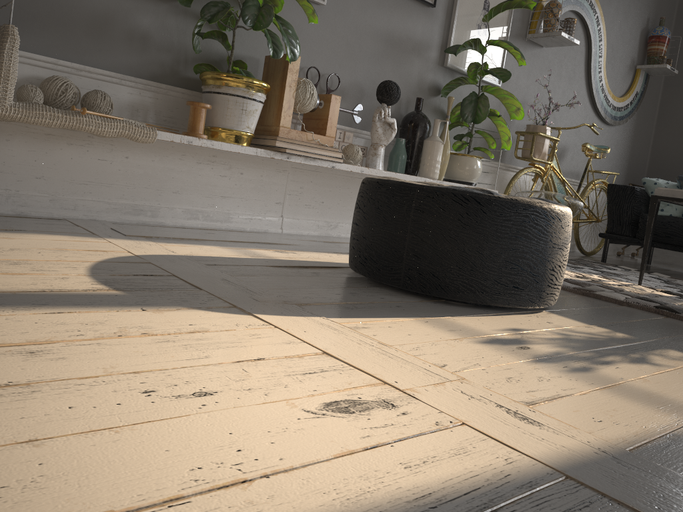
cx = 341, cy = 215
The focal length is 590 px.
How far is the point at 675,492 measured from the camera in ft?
2.35

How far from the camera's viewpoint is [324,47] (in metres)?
3.02

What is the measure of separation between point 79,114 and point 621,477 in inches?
74.9

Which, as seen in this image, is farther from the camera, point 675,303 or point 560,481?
point 675,303

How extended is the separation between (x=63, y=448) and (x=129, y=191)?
6.56 feet

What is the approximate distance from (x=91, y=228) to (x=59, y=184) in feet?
1.01

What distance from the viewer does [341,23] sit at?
3069 millimetres

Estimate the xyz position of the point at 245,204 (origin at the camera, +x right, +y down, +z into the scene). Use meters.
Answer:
(-0.47, -0.05, 2.85)

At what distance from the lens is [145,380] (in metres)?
0.81

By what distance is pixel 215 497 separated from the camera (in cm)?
56

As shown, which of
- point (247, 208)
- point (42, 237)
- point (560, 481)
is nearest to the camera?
point (560, 481)

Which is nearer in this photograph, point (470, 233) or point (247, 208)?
point (470, 233)

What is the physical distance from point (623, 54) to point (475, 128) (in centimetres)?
216

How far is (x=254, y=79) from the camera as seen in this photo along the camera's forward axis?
240 centimetres

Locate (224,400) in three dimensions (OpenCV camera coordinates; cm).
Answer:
(-16, 25, 79)

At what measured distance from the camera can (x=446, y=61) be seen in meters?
3.61

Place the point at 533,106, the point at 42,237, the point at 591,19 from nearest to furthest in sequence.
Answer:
the point at 42,237
the point at 533,106
the point at 591,19

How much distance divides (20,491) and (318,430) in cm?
34

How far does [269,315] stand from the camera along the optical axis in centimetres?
127

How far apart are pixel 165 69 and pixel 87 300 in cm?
156

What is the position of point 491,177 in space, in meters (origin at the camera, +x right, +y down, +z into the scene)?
(1.05, -0.27, 4.12)

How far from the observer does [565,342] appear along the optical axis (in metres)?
1.46

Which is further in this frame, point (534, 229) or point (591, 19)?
point (591, 19)
